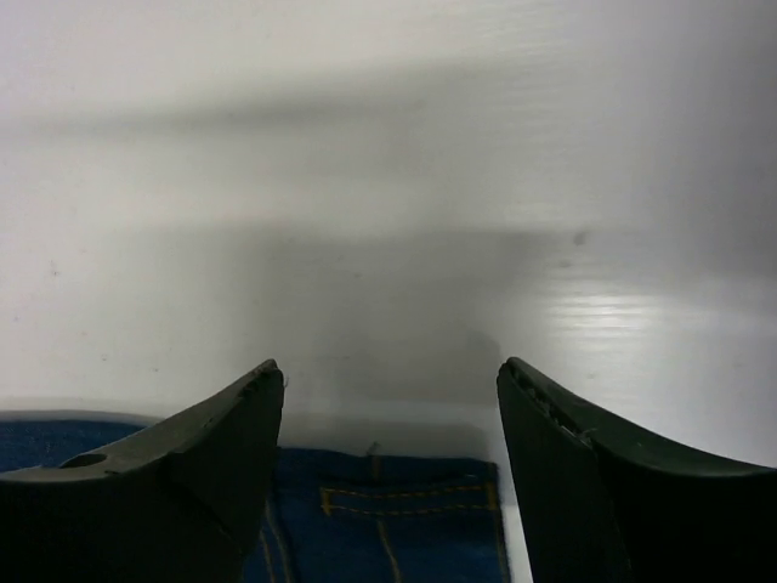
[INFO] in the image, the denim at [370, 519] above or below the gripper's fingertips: below
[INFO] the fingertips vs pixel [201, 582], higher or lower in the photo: higher
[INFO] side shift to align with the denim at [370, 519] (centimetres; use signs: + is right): -0.7
